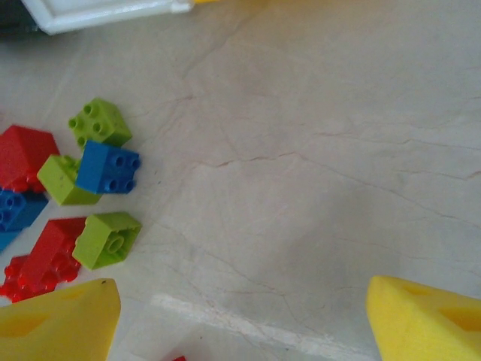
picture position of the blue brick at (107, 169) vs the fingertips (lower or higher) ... Higher.
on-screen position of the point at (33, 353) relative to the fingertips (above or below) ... Below.
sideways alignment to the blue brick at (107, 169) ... Left: 3 in.
